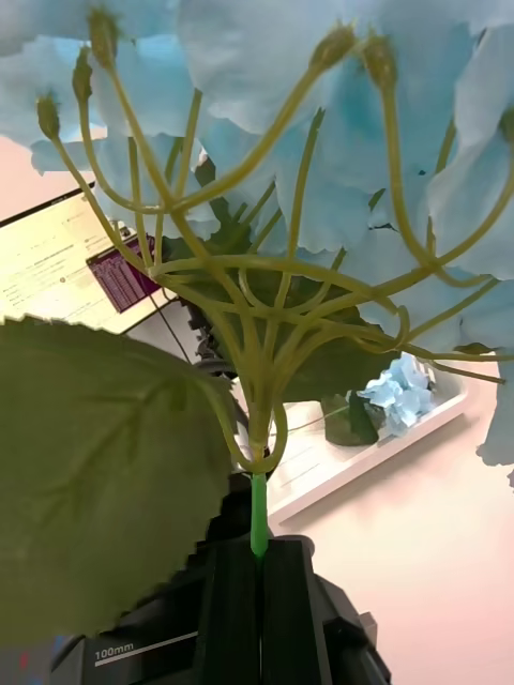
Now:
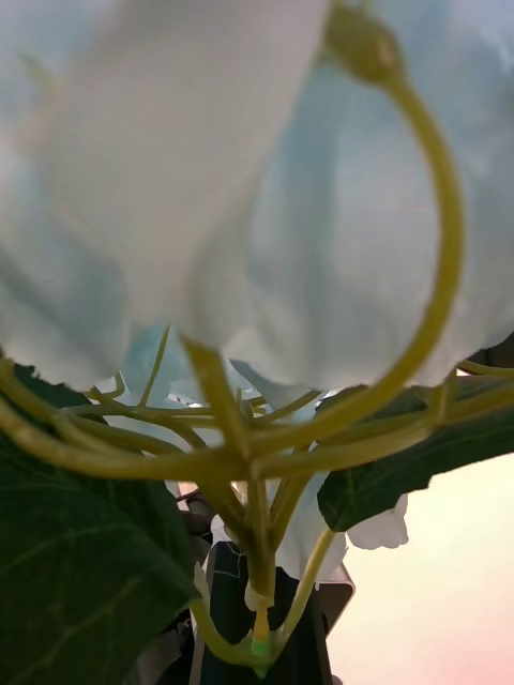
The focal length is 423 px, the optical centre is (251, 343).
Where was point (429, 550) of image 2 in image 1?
[491, 517]
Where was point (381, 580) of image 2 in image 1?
[443, 555]
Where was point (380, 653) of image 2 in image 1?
[455, 636]
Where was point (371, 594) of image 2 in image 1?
[434, 572]
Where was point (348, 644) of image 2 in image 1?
[418, 629]
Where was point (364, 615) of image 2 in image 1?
[431, 596]
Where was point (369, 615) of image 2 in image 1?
[436, 595]
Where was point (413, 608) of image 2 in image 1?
[483, 583]
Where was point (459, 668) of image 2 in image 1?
out of view
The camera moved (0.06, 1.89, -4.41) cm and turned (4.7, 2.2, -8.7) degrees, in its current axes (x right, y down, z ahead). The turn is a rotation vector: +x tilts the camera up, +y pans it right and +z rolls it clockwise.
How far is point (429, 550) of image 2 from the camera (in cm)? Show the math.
Match in image 1: (491, 517)
Lens distortion: small
Without the rotation = (491, 517) rotated by (-4.7, -2.2, 8.7) degrees = (447, 589)
Shift in y = 589 − 550 = 39 px
Pixels from centre = 589 − 343 = 246 px
Depth = (focal length × move down − pixels from centre × move ahead) / shift = (423 × 1.89 − 246 × (-4.41)) / 39 = (799.47 − (-1084.86)) / 39 = 1884.33 / 39 = 48.3 cm
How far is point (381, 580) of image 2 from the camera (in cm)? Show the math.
Match in image 1: (443, 555)
Lens distortion: small
Without the rotation = (443, 555) rotated by (-4.7, -2.2, 8.7) degrees = (395, 623)
Shift in y = 623 − 580 = 43 px
Pixels from centre = 623 − 343 = 280 px
Depth = (focal length × move down − pixels from centre × move ahead) / shift = (423 × 1.89 − 280 × (-4.41)) / 43 = (799.47 − (-1234.8)) / 43 = 2034.27 / 43 = 47.3 cm
